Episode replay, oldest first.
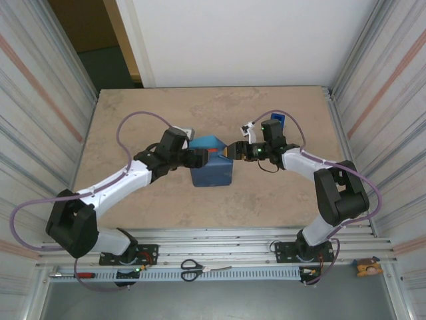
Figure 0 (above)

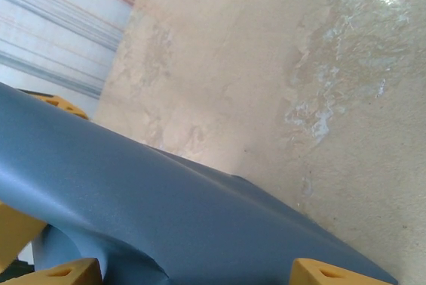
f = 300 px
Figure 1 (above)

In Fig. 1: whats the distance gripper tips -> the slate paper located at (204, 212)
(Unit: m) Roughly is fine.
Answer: Around 0.02 metres, I'd say.
